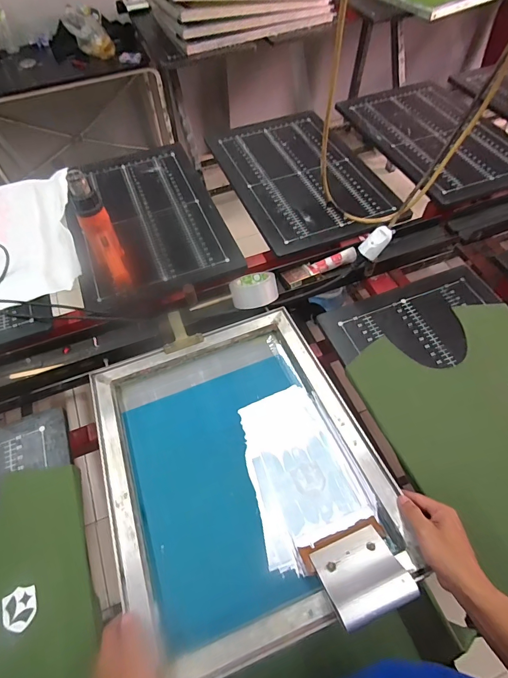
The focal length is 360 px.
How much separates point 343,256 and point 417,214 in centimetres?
41.2

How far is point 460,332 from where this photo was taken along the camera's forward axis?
0.78 m

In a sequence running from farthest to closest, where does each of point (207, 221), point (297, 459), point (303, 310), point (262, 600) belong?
point (303, 310)
point (207, 221)
point (297, 459)
point (262, 600)

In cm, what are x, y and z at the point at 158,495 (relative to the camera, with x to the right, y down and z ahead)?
(-15.4, 25.5, 57.5)

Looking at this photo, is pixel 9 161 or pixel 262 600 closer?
pixel 262 600

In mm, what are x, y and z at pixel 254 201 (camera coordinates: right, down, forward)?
(1, -371, 1007)

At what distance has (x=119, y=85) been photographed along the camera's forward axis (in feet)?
6.28

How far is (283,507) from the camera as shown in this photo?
551 millimetres

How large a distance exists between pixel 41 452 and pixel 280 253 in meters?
0.66

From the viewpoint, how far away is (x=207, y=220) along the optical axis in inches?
38.17

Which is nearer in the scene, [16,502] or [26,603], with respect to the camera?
[26,603]

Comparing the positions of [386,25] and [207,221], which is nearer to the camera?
[207,221]

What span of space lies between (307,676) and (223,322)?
1.955 feet

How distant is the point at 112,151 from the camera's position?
2.13 m

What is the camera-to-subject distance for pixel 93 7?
162.8 centimetres

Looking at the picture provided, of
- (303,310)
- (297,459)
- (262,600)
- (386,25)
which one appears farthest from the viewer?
(386,25)

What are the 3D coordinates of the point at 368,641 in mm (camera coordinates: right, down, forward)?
(165, 435, 512)

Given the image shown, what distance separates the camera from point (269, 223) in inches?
38.01

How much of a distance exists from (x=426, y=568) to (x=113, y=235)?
84.1 cm

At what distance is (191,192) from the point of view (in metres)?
1.03

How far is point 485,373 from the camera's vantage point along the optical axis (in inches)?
28.90

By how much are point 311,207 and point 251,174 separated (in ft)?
0.70

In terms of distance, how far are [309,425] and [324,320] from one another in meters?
0.27
